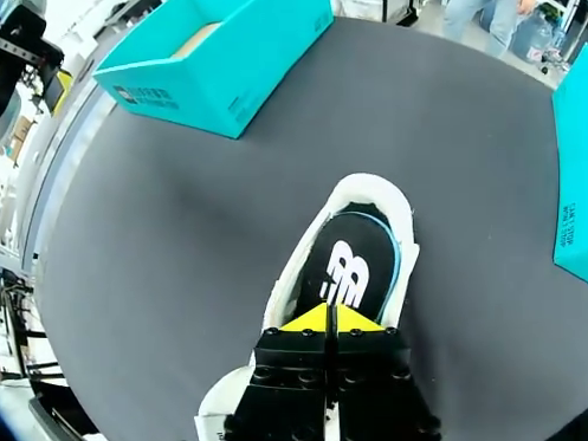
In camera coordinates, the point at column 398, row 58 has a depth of 285mm.
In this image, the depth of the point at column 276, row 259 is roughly 246mm.
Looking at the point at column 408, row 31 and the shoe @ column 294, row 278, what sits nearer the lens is the shoe @ column 294, row 278.
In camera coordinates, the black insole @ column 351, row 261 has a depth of 141mm.
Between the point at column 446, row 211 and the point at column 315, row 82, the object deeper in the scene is the point at column 315, row 82.
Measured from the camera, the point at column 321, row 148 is 269mm away.
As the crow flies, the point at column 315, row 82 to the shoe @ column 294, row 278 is 271mm.
